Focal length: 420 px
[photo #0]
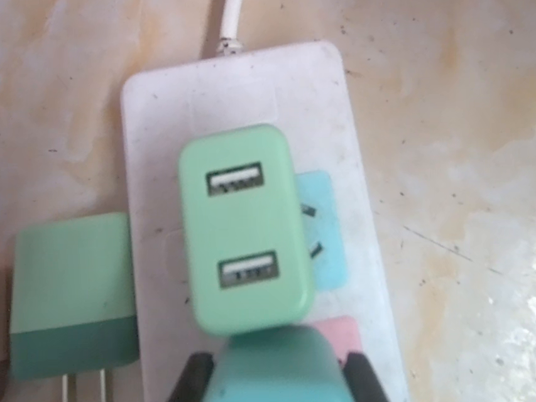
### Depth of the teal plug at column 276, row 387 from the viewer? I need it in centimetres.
That's 6.8 cm.

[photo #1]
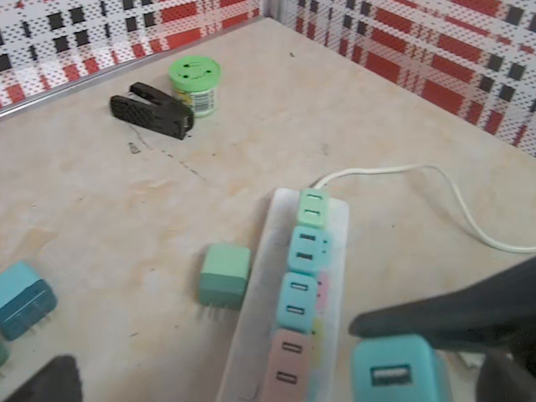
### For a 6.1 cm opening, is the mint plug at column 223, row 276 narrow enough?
yes

